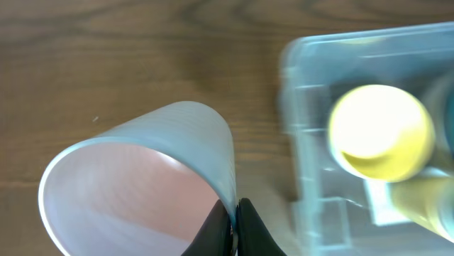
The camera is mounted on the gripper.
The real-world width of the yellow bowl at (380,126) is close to 130 millimeters.
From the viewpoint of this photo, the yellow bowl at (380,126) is 323 millimeters away.
